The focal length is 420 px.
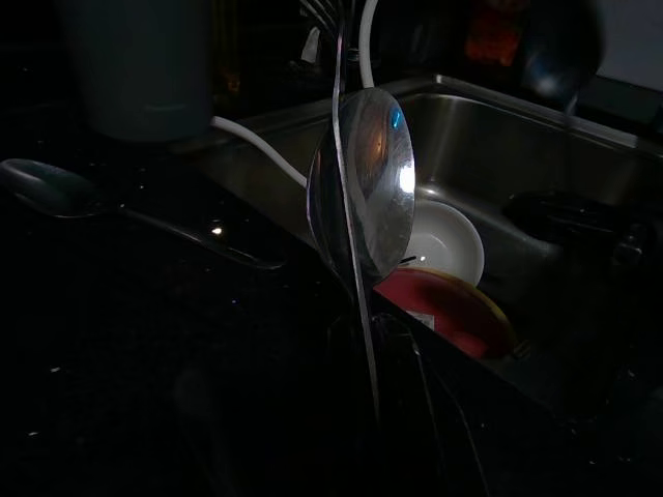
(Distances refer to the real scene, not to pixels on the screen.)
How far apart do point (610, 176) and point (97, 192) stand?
0.60 metres

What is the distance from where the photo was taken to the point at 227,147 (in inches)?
16.76

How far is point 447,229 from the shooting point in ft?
1.85

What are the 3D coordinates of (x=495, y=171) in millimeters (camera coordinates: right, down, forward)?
(258, -116, 646)

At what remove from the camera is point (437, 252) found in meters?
0.55

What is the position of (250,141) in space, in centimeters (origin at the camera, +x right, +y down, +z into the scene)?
(-8.4, -10.7, 42.7)

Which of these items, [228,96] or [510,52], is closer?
[228,96]

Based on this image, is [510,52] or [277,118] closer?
[277,118]

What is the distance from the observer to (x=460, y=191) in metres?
0.69

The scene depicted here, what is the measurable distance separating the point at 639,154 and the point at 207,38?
1.749 ft

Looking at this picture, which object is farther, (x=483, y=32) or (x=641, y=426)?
(x=483, y=32)

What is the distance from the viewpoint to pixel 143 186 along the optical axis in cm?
30.2

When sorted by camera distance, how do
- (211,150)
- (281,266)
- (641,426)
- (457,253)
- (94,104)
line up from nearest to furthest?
(641,426) < (281,266) < (94,104) < (211,150) < (457,253)

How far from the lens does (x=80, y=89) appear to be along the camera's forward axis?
33.6cm

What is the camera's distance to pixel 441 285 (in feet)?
1.66

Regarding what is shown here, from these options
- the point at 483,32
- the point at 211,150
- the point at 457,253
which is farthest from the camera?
the point at 483,32

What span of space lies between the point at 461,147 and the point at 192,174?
470mm

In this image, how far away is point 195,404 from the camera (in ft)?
0.56

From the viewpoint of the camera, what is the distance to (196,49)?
0.34m

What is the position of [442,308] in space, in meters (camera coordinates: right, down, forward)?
(0.132, 0.075, 0.490)

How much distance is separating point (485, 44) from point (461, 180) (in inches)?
8.94

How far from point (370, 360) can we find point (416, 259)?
478 mm

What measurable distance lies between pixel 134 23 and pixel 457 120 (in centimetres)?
48.4
